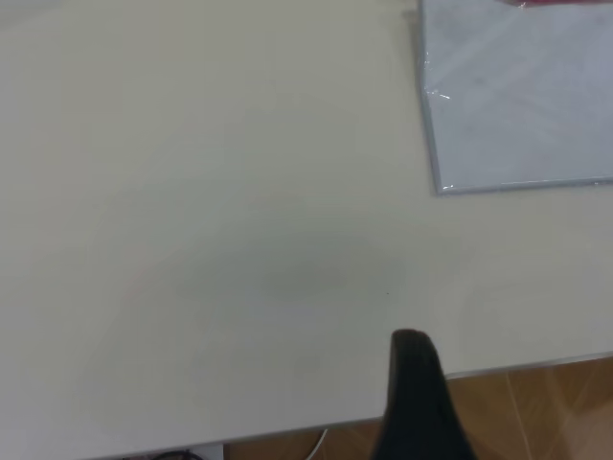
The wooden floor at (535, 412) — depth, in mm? 1328 millimetres
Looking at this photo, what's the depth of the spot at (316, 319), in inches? 19.3 inches
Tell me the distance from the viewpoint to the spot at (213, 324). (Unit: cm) 48.9 centimetres
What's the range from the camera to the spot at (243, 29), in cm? 62.5 centimetres
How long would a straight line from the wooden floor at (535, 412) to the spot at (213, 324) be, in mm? 1070 millimetres
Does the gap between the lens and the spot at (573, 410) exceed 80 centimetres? Yep
